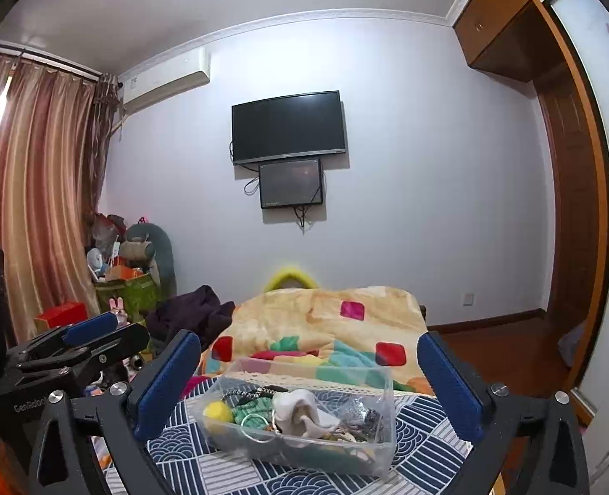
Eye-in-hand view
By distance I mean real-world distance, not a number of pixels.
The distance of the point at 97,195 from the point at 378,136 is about 2.28 m.
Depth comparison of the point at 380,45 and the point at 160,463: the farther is the point at 380,45.
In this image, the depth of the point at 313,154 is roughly 1.51 m.
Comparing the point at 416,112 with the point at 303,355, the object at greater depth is the point at 416,112.
